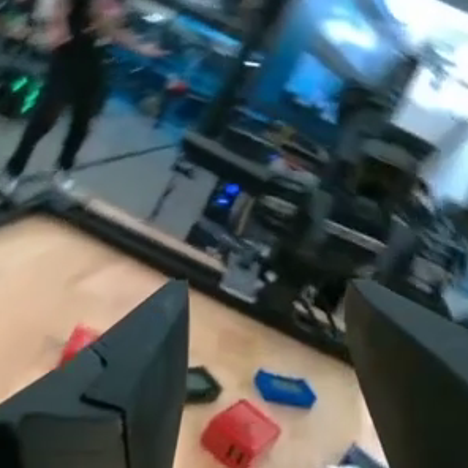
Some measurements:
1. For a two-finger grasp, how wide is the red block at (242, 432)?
56 millimeters
